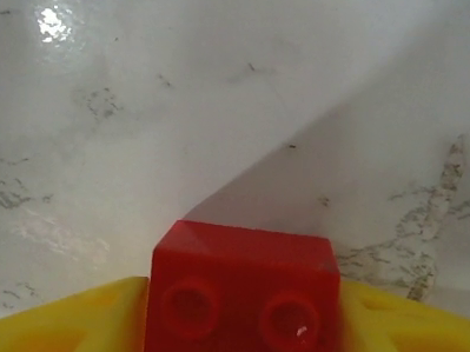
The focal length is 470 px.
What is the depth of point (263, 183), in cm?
9.4
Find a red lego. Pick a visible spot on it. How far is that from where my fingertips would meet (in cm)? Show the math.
Where the fingertips would meet: at (239, 303), depth ~ 9.3 cm
Red lego: at (243, 318), depth ~ 7.6 cm
Ahead = object depth - fingertip depth = 7.6 - 9.3 = -1.7 cm
Right of the fingertips ~ 0.1 cm
Down from the fingertips ~ -0.4 cm
Straight-line distance = sqrt(ahead**2 + right**2 + down**2) = sqrt((-1.7)**2 + 0.1**2 + (-0.4)**2) = 1.7 cm
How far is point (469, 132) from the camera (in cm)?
8.9
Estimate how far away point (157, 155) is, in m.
0.096
